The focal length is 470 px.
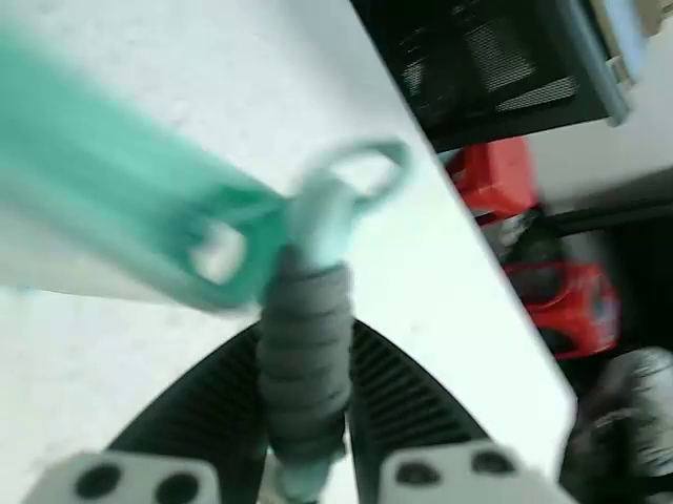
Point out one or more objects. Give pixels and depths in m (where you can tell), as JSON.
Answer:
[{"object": "teal slider", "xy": [227, 247], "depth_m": 0.326}, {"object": "pale ring", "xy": [363, 168]}]

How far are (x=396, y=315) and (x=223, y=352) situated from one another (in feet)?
1.067

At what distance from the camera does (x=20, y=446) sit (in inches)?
9.17

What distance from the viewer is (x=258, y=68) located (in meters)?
0.356

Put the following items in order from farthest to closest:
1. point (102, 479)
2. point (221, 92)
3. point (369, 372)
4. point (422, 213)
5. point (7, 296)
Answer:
1. point (422, 213)
2. point (221, 92)
3. point (7, 296)
4. point (369, 372)
5. point (102, 479)

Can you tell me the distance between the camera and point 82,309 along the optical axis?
26.1 centimetres

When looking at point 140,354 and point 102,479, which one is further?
point 140,354

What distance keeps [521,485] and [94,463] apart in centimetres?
6.9

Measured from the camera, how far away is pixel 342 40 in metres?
0.415

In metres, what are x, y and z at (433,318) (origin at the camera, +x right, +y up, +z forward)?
(0.082, -0.065, 0.465)

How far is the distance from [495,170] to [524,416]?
0.656 m

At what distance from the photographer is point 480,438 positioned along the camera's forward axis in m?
0.087

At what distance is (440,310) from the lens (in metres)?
0.473

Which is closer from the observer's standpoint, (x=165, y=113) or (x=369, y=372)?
(x=369, y=372)

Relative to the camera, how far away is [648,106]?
3.936ft

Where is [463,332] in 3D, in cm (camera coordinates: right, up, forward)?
(11.8, -8.4, 49.5)

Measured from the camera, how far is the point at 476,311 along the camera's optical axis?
0.518 metres

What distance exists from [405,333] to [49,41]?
33.6 centimetres
